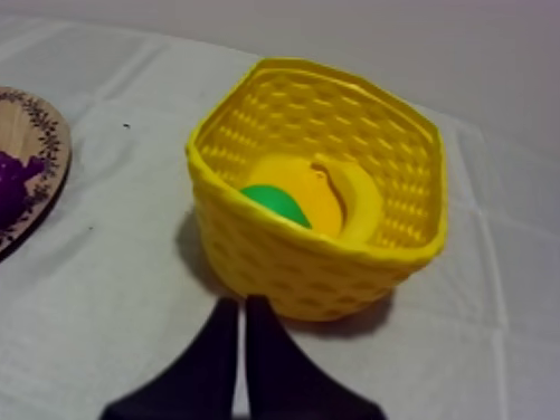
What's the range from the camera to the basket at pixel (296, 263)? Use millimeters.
249 millimetres
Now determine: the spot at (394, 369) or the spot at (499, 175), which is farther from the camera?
The spot at (499, 175)
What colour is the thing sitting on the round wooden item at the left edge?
Purple
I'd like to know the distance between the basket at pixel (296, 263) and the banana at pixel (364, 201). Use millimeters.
150 millimetres
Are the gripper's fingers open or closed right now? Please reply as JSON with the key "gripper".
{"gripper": "closed"}
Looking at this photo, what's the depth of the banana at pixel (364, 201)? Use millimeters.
379 millimetres
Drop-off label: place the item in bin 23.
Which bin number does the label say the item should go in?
The label says the item should go in bin 23.
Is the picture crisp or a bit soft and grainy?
A bit soft and grainy
